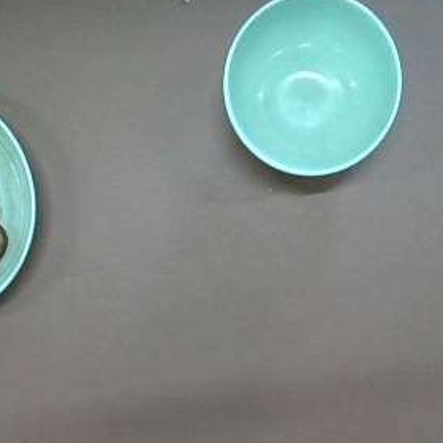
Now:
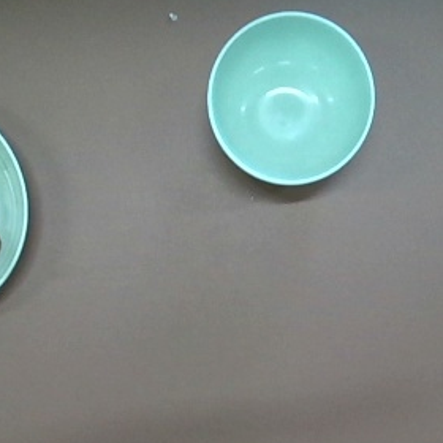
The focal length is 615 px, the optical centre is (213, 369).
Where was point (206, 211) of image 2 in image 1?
[222, 203]
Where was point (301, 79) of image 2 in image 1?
[322, 63]
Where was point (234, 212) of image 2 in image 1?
[252, 205]
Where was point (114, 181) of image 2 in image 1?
[125, 173]
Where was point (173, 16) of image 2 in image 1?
out of view
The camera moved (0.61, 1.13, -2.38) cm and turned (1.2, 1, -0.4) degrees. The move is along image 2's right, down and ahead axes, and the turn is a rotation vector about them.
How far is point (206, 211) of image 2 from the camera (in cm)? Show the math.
Same point in image 1: (222, 203)
Lens distortion: small
Without the rotation = (222, 203) rotated by (-1.2, -1, 0.4) degrees = (212, 217)
Parallax in x = 212 - 206 = 6 px, too small to triangulate
Depth by eye ≈ 55.4 cm
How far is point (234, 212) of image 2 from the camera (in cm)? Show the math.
Same point in image 1: (252, 205)
Lens distortion: small
Without the rotation = (252, 205) rotated by (-1.2, -1, 0.4) degrees = (242, 219)
Parallax in x = 242 - 234 = 8 px, too small to triangulate
Depth by eye ≈ 55.3 cm
